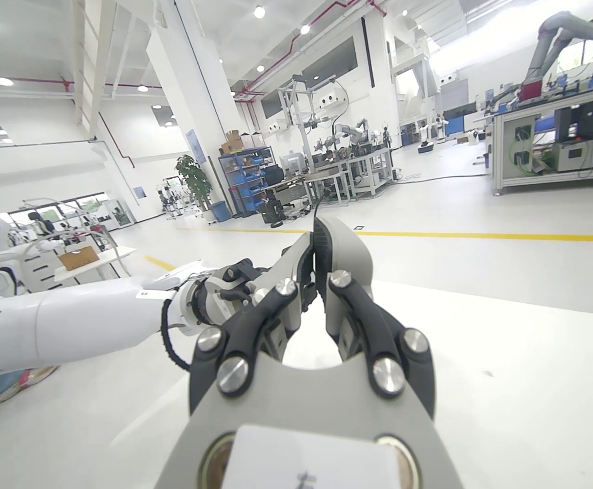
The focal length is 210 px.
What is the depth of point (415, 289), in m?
0.527
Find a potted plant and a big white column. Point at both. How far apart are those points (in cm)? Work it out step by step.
Potted plant: at (188, 168), depth ≈ 439.7 cm
Big white column: at (184, 60), depth ≈ 362.7 cm
Offset across the image ≈ 172.2 cm
Depth offset = 439.7 − 362.7 = 77.0 cm
Distance = √(offset across the image² + depth offset²) = √(172.2² + 77.0²) = 188.6 cm
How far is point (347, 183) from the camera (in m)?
3.931
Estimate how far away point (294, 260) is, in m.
0.104
